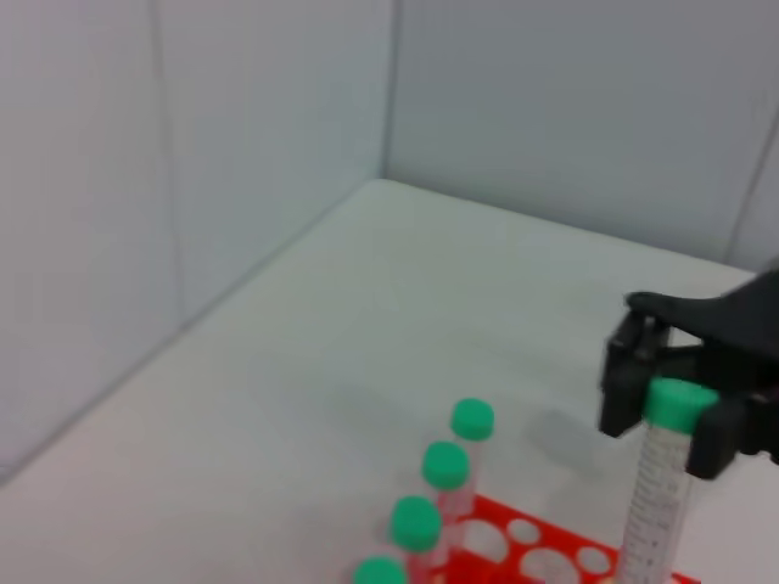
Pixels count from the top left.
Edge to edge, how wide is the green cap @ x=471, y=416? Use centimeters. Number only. 2.0
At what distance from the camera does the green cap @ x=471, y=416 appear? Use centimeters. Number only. 36.2
